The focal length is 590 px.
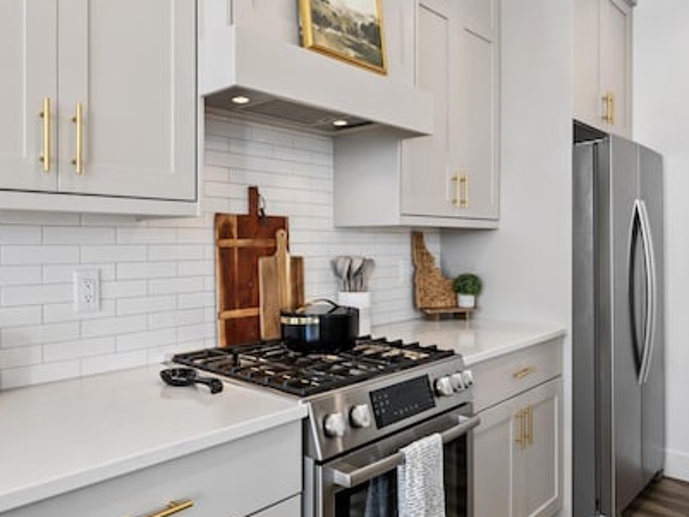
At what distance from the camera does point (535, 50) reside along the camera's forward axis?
2.89 metres

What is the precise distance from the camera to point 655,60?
3524mm

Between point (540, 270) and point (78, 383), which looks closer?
point (78, 383)

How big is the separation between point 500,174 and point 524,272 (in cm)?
50

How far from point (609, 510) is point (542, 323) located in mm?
843

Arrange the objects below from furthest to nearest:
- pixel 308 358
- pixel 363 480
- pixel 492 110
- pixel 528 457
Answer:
pixel 492 110 > pixel 528 457 > pixel 308 358 > pixel 363 480

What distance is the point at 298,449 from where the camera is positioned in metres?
1.42

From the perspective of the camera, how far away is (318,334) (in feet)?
6.06

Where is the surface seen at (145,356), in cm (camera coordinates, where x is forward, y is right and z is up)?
(180, -63, -31)

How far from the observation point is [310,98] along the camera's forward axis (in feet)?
5.59

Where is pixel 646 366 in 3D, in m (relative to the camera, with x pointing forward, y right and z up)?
(3.10, 1.47, -0.53)

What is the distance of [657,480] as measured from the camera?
11.3 ft

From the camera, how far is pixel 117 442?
1.10 metres

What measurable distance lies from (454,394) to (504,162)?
1.47 meters

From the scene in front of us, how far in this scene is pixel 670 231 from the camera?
11.5ft

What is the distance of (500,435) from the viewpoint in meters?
2.30

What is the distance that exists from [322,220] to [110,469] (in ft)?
5.25

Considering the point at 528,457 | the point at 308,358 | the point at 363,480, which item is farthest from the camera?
the point at 528,457

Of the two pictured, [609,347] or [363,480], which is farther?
[609,347]

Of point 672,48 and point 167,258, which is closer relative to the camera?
point 167,258

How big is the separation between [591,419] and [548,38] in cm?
175

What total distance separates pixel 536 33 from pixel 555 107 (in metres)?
0.38

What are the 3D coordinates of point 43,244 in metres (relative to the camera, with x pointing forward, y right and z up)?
(1.55, -0.83, 0.04)
